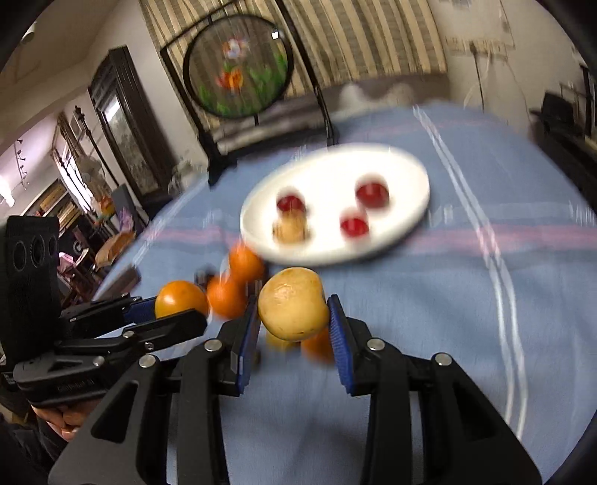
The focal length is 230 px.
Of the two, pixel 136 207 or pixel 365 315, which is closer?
pixel 365 315

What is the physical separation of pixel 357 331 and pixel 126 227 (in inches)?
89.34

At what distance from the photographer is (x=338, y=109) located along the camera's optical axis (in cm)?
99.3

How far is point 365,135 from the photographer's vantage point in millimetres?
450

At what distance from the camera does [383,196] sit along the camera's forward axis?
244 mm

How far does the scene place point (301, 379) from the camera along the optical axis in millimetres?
158

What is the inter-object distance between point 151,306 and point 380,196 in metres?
0.247

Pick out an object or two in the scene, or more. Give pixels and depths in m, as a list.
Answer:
- yellow pear [293,303]: 0.101 m

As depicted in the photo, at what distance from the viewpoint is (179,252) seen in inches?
14.84

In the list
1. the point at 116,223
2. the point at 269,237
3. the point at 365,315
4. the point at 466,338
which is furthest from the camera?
the point at 116,223

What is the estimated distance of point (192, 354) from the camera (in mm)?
70

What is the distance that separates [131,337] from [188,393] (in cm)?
6.6

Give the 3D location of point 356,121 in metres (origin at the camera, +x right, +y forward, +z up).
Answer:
(0.166, 0.545, 0.330)

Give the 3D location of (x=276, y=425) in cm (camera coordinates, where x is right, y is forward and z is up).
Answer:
(-1.5, 13.3, -13.8)

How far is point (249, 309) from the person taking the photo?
105 mm

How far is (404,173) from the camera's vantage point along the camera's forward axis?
28.0 centimetres

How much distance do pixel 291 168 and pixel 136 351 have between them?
0.359 metres

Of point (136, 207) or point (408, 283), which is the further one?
point (136, 207)
